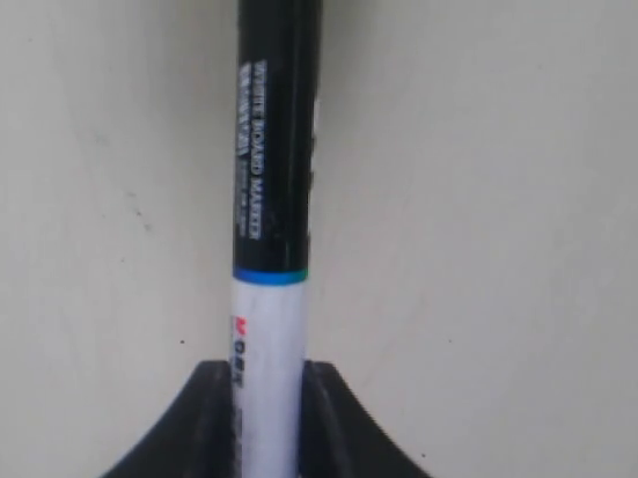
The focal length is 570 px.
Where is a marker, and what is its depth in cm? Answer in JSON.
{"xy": [279, 29], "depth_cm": 8.9}
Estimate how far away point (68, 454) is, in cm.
21.3
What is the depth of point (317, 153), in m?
0.158
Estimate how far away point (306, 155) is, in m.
0.095
